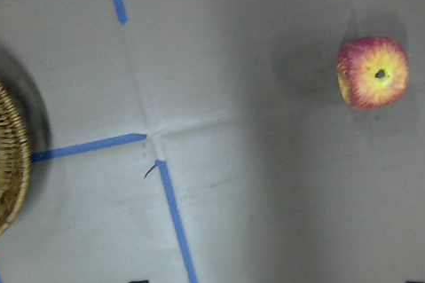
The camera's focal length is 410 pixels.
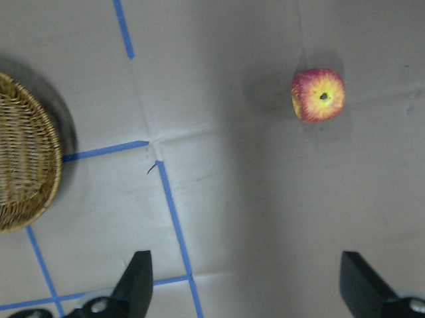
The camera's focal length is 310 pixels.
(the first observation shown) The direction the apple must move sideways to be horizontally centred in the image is left.
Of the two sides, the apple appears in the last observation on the right.
